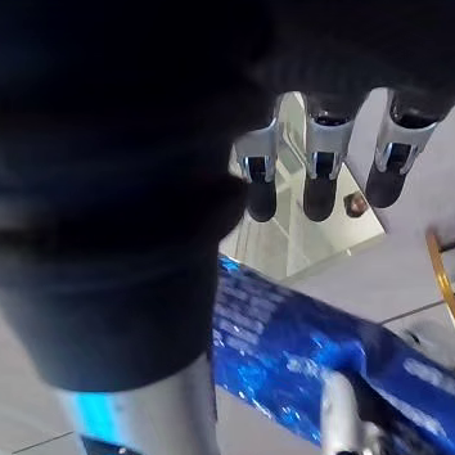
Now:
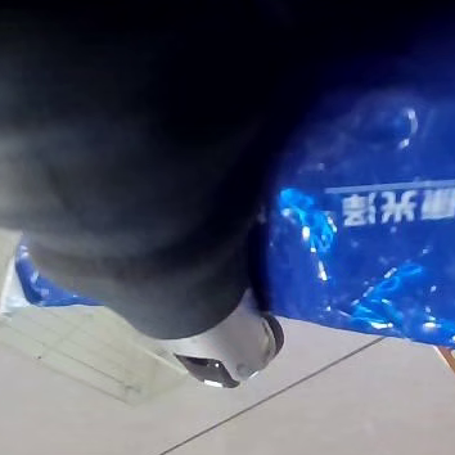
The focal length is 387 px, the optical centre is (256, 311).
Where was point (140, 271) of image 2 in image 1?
moved
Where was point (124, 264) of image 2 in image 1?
moved
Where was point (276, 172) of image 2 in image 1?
moved
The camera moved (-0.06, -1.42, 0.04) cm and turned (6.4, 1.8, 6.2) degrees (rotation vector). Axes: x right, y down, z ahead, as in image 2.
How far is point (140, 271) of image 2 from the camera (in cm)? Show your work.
Same point in image 1: it moved, so can't triangulate
Estimated depth ≈ 7.1 cm
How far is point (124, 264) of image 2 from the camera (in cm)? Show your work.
Same point in image 1: it moved, so can't triangulate
Estimated depth ≈ 7.0 cm
